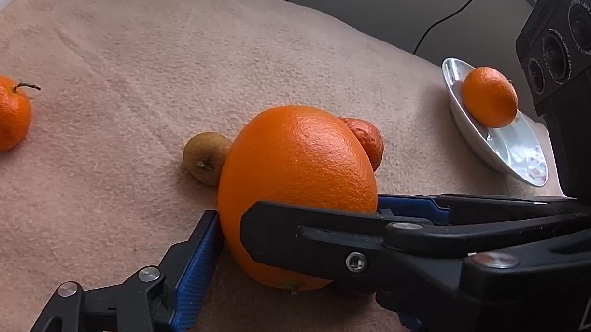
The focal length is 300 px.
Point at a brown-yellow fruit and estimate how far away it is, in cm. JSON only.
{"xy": [205, 158], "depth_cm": 12.8}
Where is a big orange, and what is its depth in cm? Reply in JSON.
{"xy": [297, 175], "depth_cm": 9.3}
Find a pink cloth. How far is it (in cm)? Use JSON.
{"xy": [111, 69], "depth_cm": 15.2}
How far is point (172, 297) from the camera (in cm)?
6.4
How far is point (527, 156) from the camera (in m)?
0.277
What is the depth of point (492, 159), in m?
0.221
